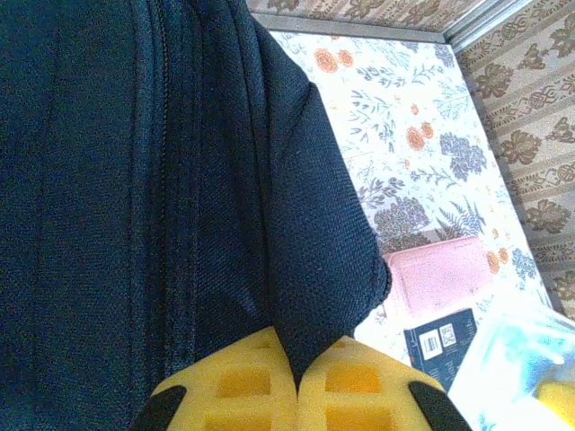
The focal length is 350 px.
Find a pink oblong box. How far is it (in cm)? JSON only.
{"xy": [437, 277], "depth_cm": 44.1}
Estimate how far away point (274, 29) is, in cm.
45.4
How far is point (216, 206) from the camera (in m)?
0.10
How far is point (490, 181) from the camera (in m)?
0.62
